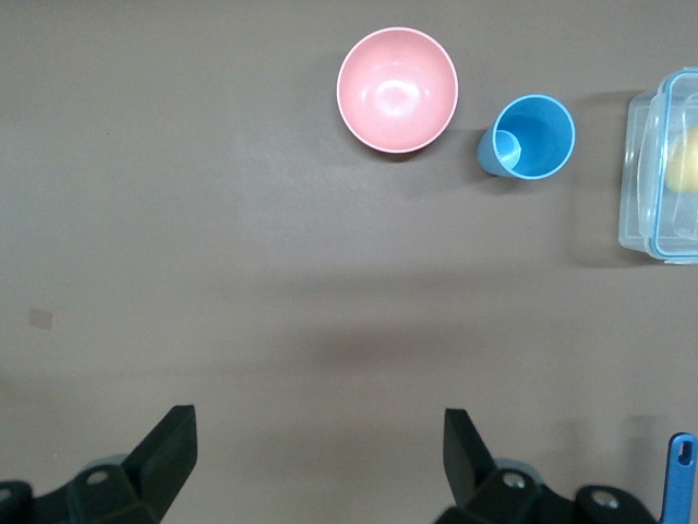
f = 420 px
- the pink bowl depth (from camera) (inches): 19.8
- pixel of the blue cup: x=531, y=137
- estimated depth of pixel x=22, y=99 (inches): 20.5
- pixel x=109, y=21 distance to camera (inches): 20.1
